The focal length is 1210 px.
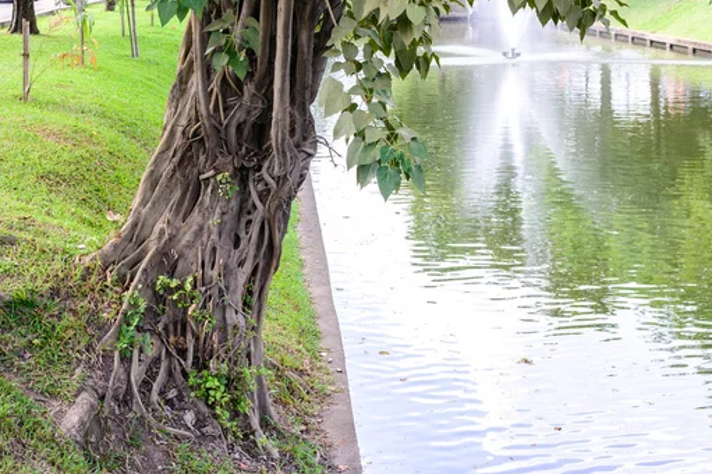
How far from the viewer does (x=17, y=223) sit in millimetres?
6859

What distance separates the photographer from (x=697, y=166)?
16.8m

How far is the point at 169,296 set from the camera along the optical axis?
6174 millimetres

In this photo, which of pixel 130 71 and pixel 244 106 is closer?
pixel 244 106

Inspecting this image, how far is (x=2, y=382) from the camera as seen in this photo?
5194mm

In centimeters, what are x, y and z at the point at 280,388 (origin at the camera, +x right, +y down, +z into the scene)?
(-46, 93, 739)

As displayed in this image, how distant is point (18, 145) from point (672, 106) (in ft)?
51.6

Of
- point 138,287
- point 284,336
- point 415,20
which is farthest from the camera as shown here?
point 284,336

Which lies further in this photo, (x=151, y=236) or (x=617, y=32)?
(x=617, y=32)

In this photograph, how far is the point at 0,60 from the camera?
1750 cm

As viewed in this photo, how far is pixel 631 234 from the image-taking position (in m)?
12.8

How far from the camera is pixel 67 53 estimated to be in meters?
17.5

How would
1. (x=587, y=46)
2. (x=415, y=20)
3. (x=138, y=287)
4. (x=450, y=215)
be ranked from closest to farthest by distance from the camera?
1. (x=415, y=20)
2. (x=138, y=287)
3. (x=450, y=215)
4. (x=587, y=46)

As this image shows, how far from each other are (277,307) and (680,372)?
9.77ft

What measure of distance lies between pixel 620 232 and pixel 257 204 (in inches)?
296

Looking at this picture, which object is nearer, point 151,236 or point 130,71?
point 151,236

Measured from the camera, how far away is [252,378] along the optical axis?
6389mm

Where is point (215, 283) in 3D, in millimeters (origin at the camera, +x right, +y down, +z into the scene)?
(-724, 240, 6202)

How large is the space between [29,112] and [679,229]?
697 centimetres

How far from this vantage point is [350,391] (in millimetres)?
8274

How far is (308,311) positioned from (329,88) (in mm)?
4970

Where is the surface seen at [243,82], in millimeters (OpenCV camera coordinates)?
(-566, -772, 6045)

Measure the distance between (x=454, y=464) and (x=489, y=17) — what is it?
49.5 metres
